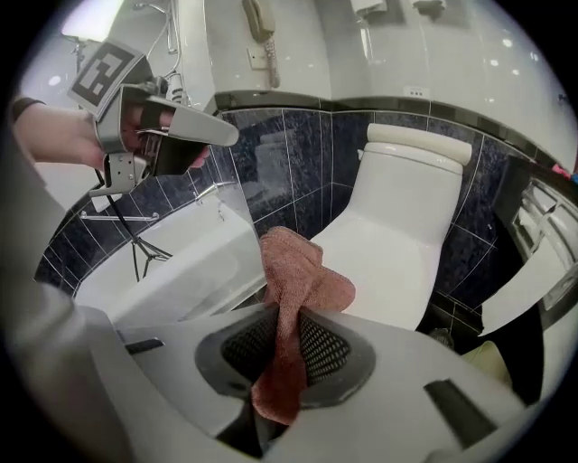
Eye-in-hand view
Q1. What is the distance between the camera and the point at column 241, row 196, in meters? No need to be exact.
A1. 0.48 metres

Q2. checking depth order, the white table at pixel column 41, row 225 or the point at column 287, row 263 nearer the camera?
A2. I don't see the white table anywhere in the frame.

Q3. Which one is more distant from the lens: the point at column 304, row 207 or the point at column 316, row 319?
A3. the point at column 304, row 207

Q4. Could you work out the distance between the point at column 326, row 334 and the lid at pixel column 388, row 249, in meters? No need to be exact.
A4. 0.41 metres

